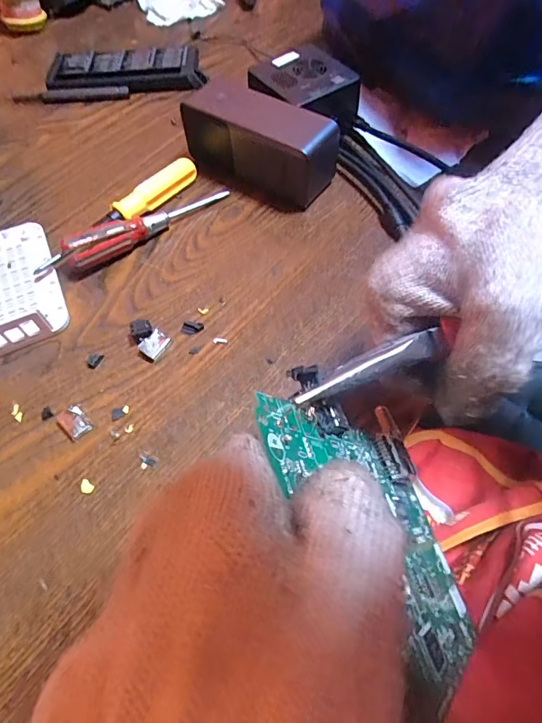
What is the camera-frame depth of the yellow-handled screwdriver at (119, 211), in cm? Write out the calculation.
Opposite edges: (33, 274), (194, 164)
Actual span across the view ≈ 16.1 cm
Span in the image = √((194 − 33)² + (274 − 164)²) = 195 px
Focal length ≈ 450 px
Distance from the camera = focal length × actual span / span in the image = 450 × 16.1 / 195 = 37.2 cm
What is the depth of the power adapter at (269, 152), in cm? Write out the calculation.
Opposite edges: (179, 109), (335, 171)
Actual span across the view ≈ 14.5 cm
Span in the image = √((335 − 179)² + (171 − 109)²) = 168 px
Distance from the camera = focal length × actual span / span in the image = 450 × 14.5 / 168 = 38.8 cm
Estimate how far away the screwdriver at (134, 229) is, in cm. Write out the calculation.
Opposite edges: (60, 261), (228, 191)
Actual span across the view ≈ 14.6 cm
Span in the image = √((228 − 60)² + (261 − 191)²) = 182 px
Distance from the camera = focal length × actual span / span in the image = 450 × 14.6 / 182 = 36.1 cm
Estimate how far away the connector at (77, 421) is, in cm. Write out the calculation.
Opposite edges: (65, 410), (83, 436)
Actual span across the view ≈ 2.0 cm
Span in the image = √((83 − 65)² + (436 − 410)²) = 32 px
Distance from the camera = focal length × actual span / span in the image = 450 × 2.0 / 32 = 28.1 cm
